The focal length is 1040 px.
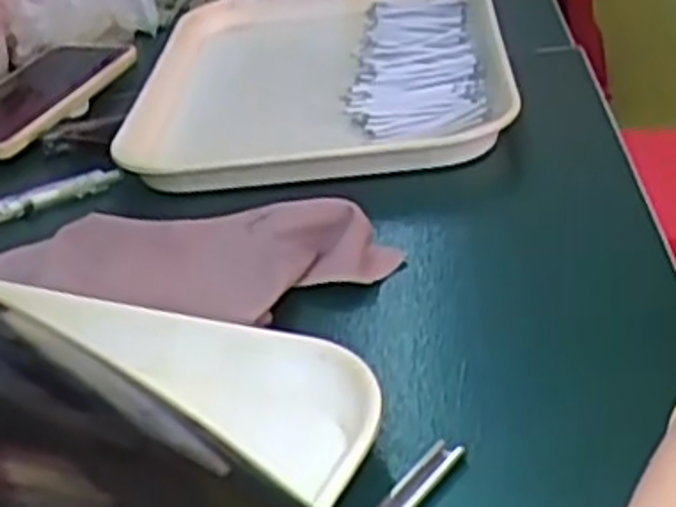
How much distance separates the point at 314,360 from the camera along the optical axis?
389mm

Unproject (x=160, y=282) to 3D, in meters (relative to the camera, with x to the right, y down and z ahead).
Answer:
(-0.081, 0.013, 0.474)

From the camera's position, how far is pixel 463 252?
0.483m

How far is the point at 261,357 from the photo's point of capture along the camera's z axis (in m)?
0.404

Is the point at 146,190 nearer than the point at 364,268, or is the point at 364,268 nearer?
the point at 364,268

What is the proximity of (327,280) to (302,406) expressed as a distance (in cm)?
8.5

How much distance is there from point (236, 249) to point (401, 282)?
75mm

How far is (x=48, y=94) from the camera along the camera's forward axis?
80.2cm

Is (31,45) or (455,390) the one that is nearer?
(455,390)

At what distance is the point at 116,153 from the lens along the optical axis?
574 mm

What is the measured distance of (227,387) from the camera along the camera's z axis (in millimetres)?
415

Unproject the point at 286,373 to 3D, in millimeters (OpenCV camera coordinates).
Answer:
(-20, 46, 397)

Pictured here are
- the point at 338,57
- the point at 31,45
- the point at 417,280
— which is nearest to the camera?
the point at 417,280

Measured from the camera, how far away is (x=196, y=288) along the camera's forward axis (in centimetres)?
47.1

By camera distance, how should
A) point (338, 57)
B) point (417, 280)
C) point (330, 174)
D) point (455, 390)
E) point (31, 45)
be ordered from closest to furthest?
point (455, 390) < point (417, 280) < point (330, 174) < point (338, 57) < point (31, 45)

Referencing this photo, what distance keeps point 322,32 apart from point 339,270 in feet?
1.138

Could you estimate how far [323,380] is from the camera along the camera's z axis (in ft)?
1.261

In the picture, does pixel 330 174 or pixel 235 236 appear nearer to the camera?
pixel 235 236

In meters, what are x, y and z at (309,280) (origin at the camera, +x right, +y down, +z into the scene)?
(-0.013, 0.013, 0.475)

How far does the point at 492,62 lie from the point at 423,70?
0.052 m

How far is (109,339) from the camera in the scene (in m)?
0.437

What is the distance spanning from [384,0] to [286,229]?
0.355 meters

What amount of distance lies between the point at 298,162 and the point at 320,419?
191mm
